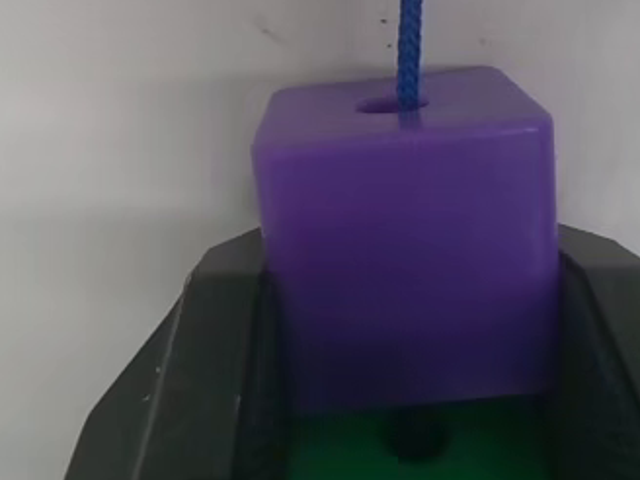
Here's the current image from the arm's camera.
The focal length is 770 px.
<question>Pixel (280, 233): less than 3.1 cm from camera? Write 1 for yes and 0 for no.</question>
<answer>0</answer>
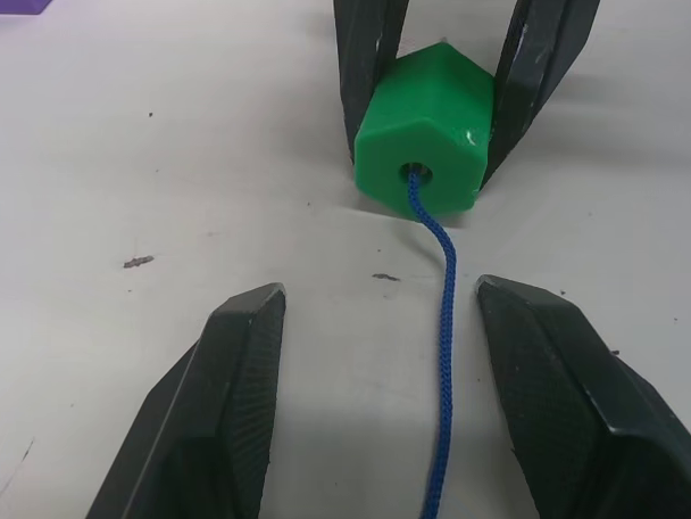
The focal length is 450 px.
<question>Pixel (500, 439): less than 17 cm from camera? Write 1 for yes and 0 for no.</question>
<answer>1</answer>
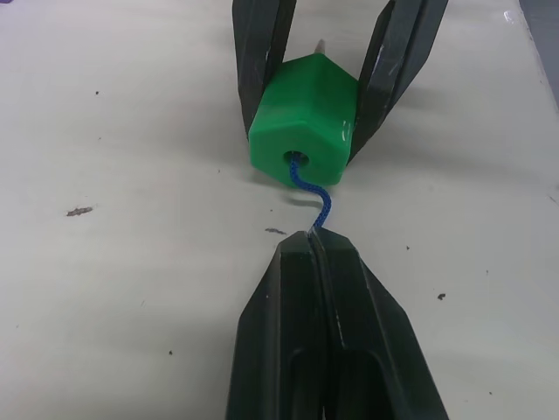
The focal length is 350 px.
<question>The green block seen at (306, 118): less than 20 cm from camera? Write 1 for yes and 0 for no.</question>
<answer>1</answer>
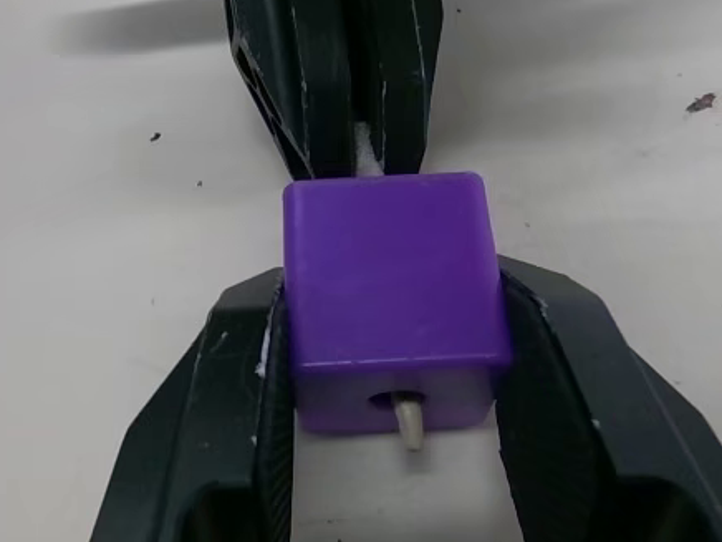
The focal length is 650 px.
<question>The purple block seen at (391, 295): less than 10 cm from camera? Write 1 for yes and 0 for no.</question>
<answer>1</answer>
